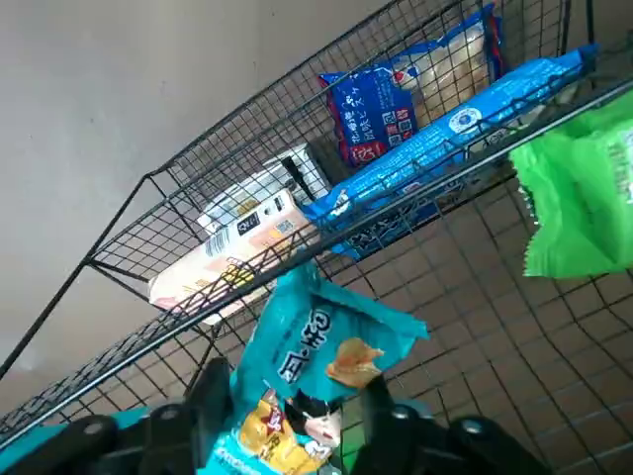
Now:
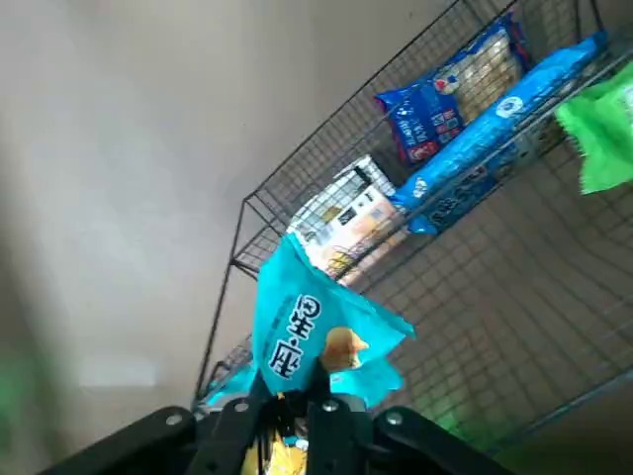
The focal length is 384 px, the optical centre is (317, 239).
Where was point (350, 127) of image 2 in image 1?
[288, 107]
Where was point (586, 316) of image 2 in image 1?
[514, 357]
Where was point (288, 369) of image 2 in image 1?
moved
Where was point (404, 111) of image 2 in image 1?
[351, 100]
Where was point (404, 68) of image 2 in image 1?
[360, 46]
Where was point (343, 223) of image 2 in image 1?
[242, 231]
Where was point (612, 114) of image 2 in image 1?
[596, 168]
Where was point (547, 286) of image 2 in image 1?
[481, 321]
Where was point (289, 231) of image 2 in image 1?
[198, 220]
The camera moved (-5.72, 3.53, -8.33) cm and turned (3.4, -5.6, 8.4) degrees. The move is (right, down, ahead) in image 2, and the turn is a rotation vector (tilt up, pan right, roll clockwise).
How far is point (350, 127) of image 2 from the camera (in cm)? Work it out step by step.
Same point in image 1: (288, 107)
Lens distortion: small
Corrected for the turn = (288, 107) rotated by (-3.4, 5.6, -8.4) degrees = (309, 135)
Parallax in x = 309 - 350 = -41 px
Pixels from centre = 309 - 317 = -8 px
Depth = (focal length * move right - pixels from centre * move ahead) / parallax = (384 * (-5.72) - (-8) * (-8.33)) / (-41) = (-2196.48 - 66.64) / (-41) = -2263.12 / (-41) = 55.2 cm
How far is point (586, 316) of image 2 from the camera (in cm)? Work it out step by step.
Same point in image 1: (514, 357)
Lens distortion: small
Corrected for the turn = (514, 357) rotated by (-3.4, 5.6, -8.4) degrees = (587, 355)
Parallax in y = 355 - 316 = 39 px
Pixels from centre = 355 - 239 = 116 px
Depth = (focal length * move down - pixels from centre * move ahead) / parallax = (384 * 3.53 - 116 * (-8.33)) / 39 = (1355.52 - (-966.28)) / 39 = 2321.8 / 39 = 59.5 cm
